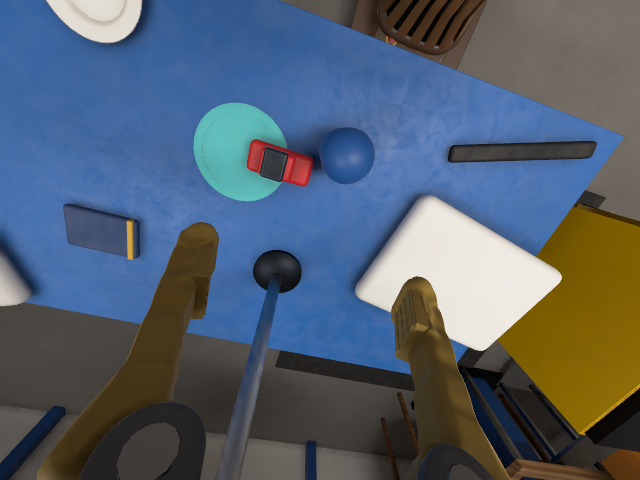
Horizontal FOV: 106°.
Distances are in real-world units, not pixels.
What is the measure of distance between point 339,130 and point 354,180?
0.080 m

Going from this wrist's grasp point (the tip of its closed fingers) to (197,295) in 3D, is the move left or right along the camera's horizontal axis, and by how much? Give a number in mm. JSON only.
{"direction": "left", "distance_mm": 42}

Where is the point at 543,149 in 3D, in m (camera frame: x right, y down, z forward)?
(0.453, -0.183, 0.495)

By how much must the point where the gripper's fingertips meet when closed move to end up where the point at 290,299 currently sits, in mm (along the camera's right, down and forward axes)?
(-75, 142, 520)

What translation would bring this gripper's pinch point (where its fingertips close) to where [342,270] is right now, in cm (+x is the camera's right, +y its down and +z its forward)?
(6.2, 6.0, 48.7)

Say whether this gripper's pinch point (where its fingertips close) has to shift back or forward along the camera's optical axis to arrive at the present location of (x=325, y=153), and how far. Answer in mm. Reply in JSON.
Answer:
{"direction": "forward", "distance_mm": 248}

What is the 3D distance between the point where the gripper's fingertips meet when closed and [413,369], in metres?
0.065

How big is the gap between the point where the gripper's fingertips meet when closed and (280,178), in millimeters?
363

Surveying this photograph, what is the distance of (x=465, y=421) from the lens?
69mm

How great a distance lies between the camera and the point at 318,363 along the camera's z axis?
185.1 cm

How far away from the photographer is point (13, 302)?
0.581 meters

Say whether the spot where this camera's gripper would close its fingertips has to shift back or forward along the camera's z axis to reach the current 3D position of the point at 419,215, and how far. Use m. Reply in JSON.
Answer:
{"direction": "forward", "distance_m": 0.382}

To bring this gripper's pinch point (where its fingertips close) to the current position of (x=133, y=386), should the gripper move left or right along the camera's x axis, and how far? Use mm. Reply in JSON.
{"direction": "left", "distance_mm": 36}

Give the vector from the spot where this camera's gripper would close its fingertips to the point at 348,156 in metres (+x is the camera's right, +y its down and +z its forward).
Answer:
(0.047, -0.143, 0.231)

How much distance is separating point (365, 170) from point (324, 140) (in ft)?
0.305

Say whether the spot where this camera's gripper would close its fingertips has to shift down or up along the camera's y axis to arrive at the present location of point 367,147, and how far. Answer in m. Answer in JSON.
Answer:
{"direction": "up", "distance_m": 0.159}

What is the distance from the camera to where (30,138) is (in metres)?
0.477

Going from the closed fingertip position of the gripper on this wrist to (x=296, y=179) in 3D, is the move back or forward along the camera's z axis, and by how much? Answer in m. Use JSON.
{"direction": "forward", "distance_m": 0.362}

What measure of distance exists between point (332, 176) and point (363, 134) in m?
0.079

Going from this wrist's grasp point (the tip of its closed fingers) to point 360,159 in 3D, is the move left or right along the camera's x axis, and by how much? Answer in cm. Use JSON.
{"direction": "right", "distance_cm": 6.5}
